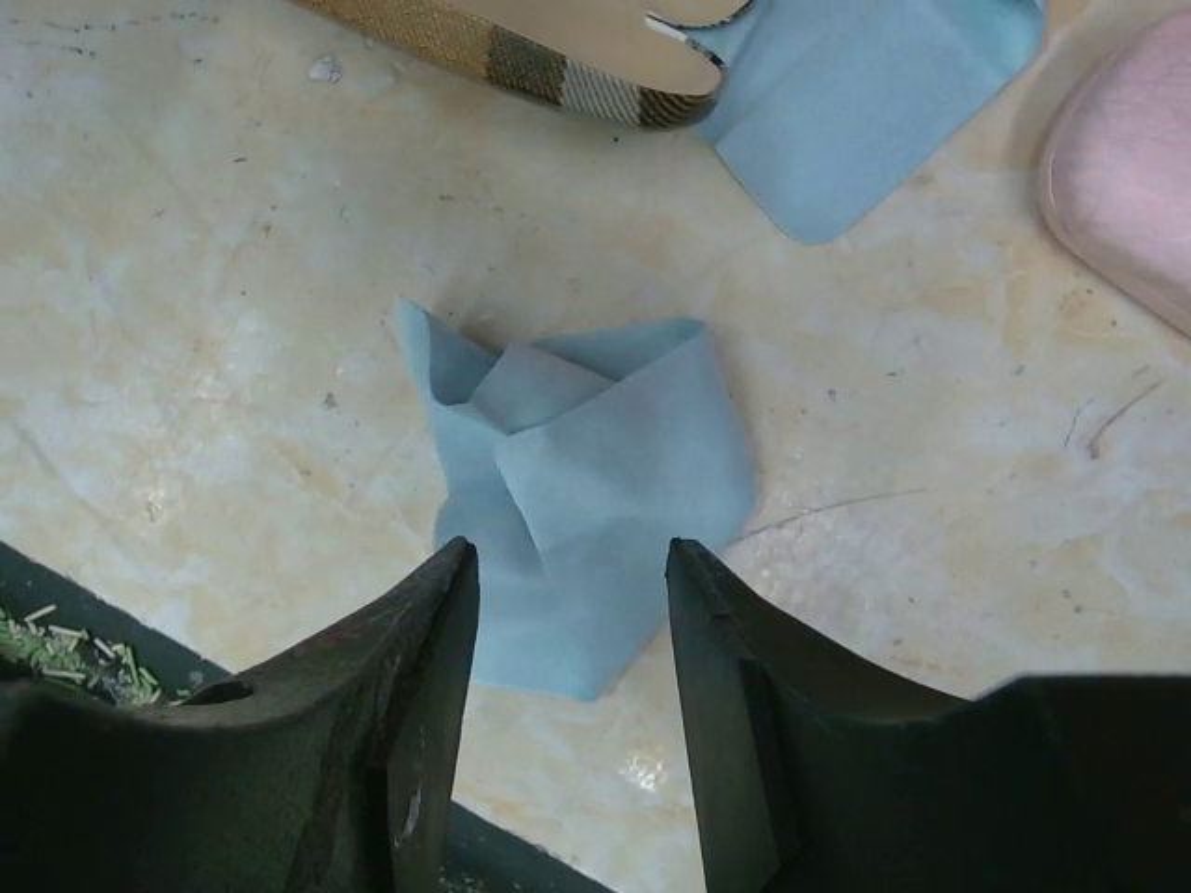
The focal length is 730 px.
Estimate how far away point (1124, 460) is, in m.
0.197
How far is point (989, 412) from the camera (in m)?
0.197
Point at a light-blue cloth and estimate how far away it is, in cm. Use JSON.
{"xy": [592, 447], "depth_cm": 17.4}
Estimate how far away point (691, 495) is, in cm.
19.2
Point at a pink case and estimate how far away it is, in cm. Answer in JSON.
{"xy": [1113, 181], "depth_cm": 16.5}
